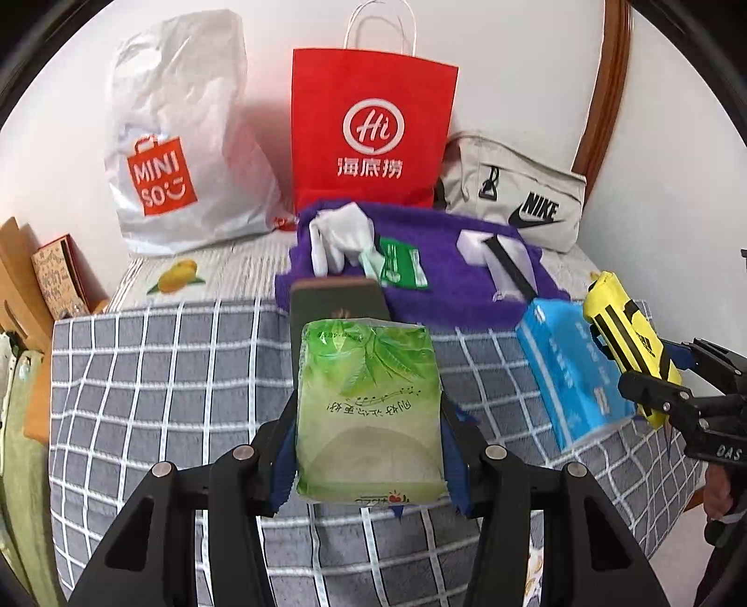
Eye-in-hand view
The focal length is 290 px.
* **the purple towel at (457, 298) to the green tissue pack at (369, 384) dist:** 207 millimetres
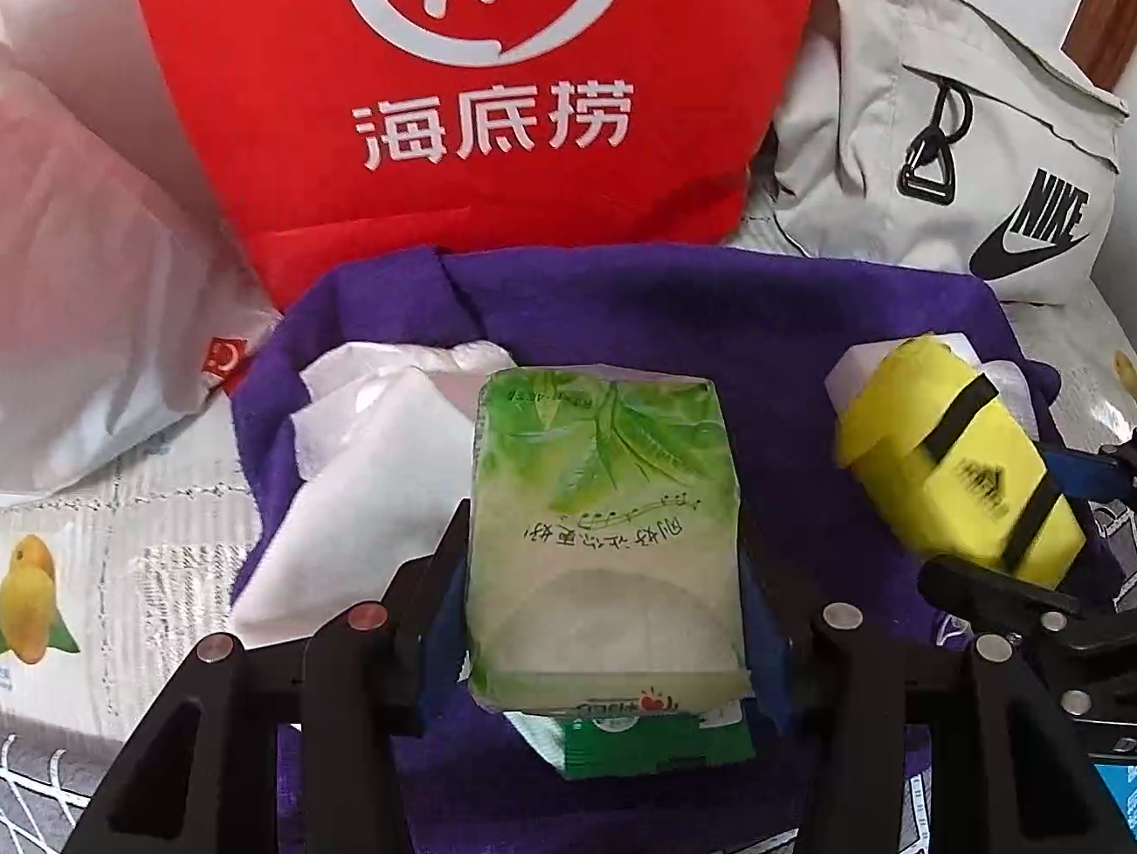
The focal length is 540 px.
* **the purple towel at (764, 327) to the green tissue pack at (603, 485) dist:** 155 millimetres
